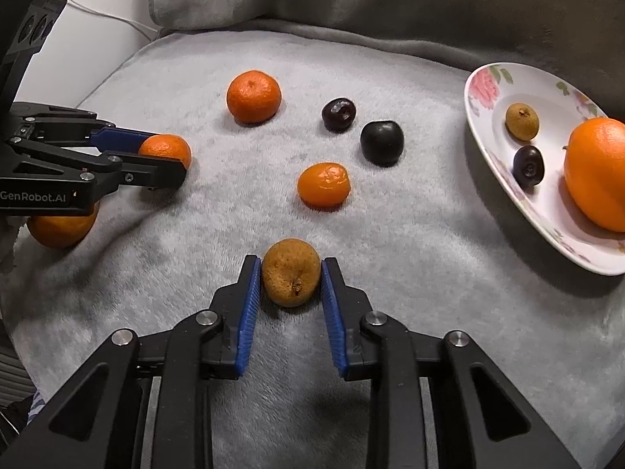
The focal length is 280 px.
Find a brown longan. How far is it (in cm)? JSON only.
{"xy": [291, 278], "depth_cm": 10.9}
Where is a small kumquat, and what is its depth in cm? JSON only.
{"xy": [323, 185], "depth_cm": 14.0}
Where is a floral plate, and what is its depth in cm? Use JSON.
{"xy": [484, 90], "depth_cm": 14.8}
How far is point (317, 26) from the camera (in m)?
0.28
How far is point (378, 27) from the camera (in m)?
0.24
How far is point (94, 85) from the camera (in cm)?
34.8
